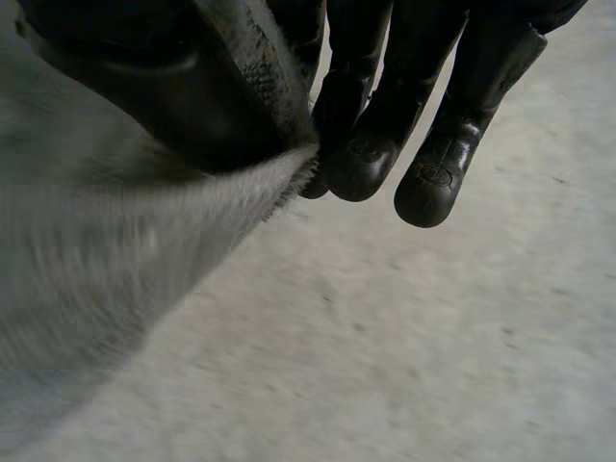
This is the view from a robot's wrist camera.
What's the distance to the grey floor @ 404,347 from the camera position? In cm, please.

roughly 55.6 centimeters

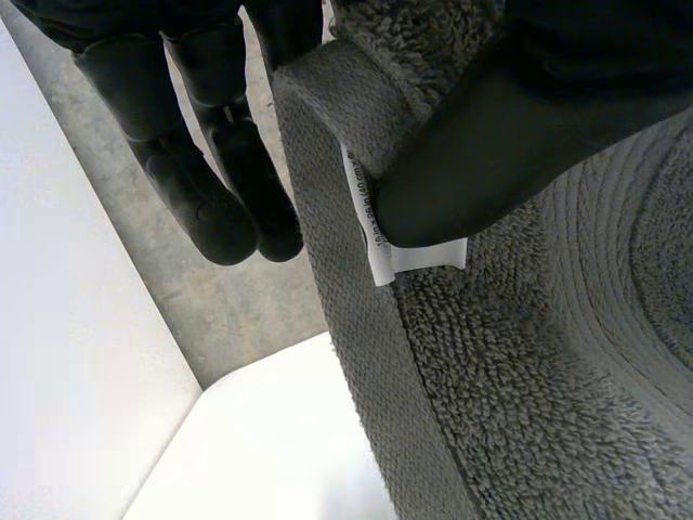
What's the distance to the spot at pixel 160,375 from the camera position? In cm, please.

roughly 52.3 centimeters

